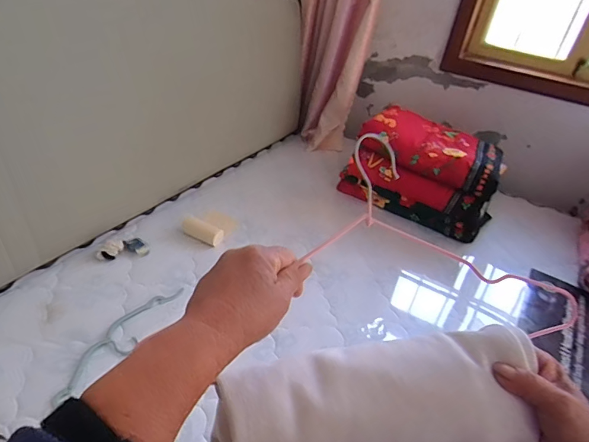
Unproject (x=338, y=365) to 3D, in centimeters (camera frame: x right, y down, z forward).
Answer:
(3.5, 11.5, 31.7)

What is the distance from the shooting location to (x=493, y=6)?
4.724 feet

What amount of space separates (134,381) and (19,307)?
94.9cm

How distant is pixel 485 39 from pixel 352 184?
2.566 feet

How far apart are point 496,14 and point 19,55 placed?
1.517 metres

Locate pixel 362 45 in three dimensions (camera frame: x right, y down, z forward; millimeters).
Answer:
(260, -666, 1515)

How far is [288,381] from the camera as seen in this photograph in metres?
0.306

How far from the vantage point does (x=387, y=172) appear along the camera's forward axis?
1.404m

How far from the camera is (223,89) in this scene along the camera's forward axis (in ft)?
4.721

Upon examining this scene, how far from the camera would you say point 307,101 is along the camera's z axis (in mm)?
1800

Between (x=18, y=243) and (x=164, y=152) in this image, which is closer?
(x=18, y=243)

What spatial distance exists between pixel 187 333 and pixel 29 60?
0.926m

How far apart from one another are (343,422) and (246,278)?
0.425ft

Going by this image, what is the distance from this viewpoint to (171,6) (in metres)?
1.190

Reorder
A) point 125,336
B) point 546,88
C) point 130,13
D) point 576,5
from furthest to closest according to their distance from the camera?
point 546,88 → point 576,5 → point 130,13 → point 125,336

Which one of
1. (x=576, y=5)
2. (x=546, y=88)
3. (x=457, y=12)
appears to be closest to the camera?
(x=576, y=5)

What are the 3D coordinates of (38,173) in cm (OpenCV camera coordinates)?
(-61.9, -11.5, 96.4)

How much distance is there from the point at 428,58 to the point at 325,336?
1.205 meters

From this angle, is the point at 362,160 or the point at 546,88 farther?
the point at 546,88

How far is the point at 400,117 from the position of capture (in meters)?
1.418

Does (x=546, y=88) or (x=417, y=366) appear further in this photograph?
(x=546, y=88)

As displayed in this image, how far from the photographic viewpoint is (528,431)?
0.316m

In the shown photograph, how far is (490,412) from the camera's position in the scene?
303 mm
